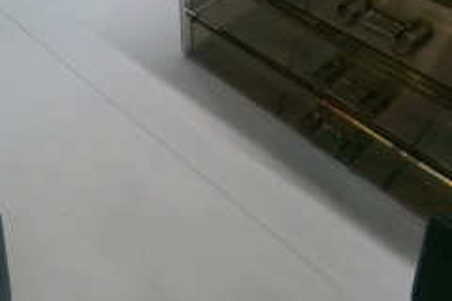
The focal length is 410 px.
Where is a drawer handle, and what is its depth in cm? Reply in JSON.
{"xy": [409, 34], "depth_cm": 14.7}
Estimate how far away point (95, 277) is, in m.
0.201
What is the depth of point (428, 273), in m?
0.086
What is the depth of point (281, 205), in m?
0.214
